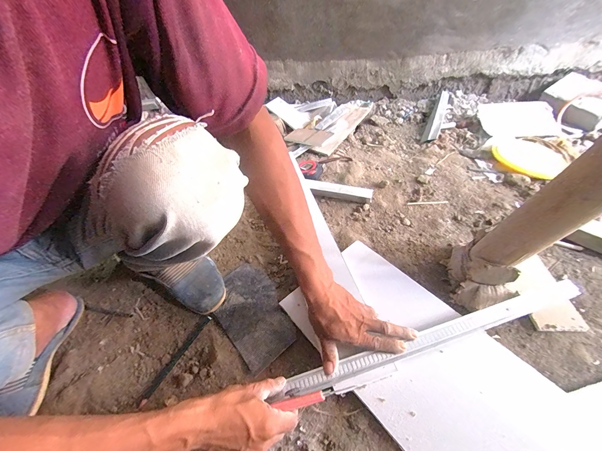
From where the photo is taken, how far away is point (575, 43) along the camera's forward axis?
1.034 metres

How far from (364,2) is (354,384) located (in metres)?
1.143

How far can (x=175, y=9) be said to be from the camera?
0.188 meters

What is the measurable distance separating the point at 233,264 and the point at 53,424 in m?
0.374

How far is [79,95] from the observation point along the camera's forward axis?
18.2cm

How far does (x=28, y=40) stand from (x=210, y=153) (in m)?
0.117

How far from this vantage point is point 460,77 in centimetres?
105.3

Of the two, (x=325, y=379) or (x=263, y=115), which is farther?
(x=325, y=379)

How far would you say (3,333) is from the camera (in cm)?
36.3

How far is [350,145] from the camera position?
917mm

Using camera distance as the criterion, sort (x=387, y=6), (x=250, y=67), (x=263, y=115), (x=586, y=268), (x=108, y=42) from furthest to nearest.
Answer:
(x=387, y=6) > (x=586, y=268) > (x=263, y=115) > (x=250, y=67) > (x=108, y=42)

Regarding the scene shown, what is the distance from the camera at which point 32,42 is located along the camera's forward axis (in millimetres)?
142

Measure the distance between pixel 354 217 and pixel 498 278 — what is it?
0.315m

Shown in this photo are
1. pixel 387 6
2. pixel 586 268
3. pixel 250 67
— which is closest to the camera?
pixel 250 67

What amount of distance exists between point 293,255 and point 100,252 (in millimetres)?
285

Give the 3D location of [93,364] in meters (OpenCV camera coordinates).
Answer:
(-0.361, 0.242, 0.459)

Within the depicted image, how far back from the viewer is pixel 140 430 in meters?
0.251

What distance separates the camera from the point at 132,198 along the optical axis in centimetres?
20.1

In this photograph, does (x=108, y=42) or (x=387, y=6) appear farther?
(x=387, y=6)

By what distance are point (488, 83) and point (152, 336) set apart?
1.440m

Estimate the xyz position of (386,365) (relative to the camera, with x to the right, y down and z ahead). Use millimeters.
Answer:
(130, 213, 399)

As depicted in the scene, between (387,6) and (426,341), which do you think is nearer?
(426,341)

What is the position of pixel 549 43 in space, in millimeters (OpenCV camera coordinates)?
(974, -716, 1033)
